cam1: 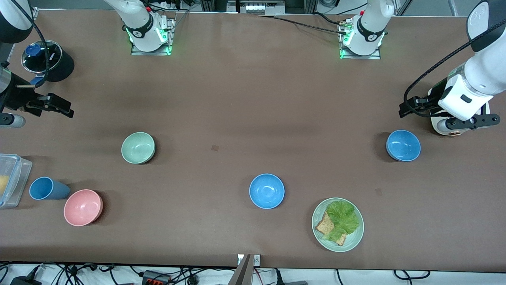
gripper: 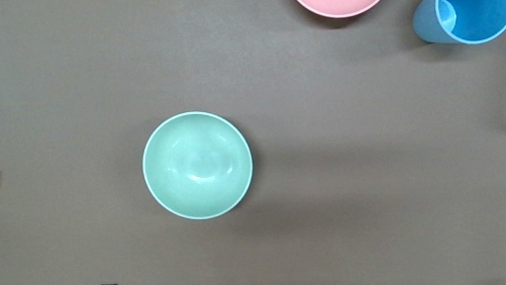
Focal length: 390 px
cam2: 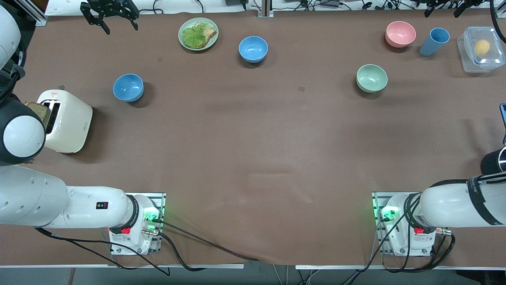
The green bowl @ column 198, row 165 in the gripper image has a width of 13.7 cm.
